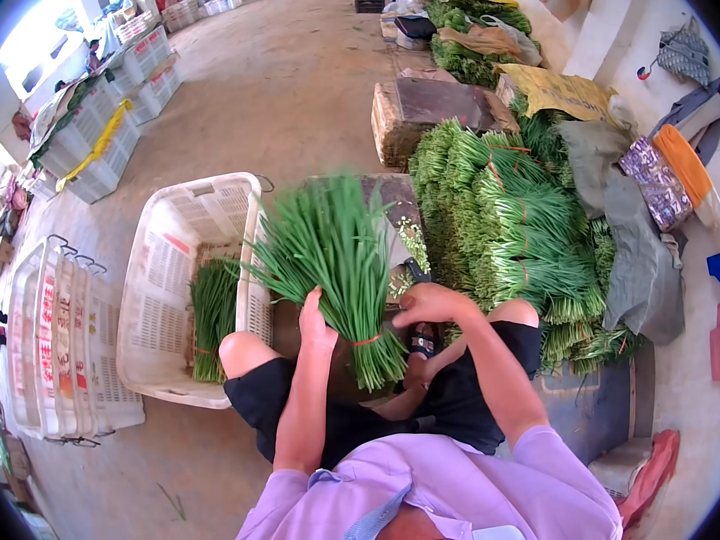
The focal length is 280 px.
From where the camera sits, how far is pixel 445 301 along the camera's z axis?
45.1 centimetres

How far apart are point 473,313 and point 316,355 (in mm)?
288

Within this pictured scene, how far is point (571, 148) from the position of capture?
729 millimetres

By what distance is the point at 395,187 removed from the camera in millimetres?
833

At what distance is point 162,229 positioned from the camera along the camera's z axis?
82.3 cm

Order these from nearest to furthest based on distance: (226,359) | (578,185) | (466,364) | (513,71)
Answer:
(226,359)
(466,364)
(578,185)
(513,71)

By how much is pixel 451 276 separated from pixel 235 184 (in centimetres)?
75.6

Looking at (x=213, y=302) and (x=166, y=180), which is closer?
(x=213, y=302)

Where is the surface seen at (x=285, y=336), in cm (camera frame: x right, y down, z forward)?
(-24.3, 21.7, 86.0)

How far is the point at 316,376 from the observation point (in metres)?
0.475

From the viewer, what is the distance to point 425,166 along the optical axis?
3.025ft

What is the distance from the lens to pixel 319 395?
46.6 cm

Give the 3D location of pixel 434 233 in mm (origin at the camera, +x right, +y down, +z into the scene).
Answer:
(281, -138, 1010)

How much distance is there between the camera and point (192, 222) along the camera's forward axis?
93.6 centimetres

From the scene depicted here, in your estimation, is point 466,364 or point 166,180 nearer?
point 466,364

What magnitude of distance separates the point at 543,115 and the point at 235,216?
1.334 m

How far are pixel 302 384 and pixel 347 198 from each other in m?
0.341

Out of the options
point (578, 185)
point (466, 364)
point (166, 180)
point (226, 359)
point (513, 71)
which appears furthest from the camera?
point (166, 180)

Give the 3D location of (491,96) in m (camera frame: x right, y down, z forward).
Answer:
(0.653, -0.866, 1.061)

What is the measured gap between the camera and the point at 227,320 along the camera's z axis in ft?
2.842

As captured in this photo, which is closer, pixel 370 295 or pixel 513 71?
pixel 370 295

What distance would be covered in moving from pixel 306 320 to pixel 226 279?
0.536 meters

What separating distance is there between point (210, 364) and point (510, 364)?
882 mm
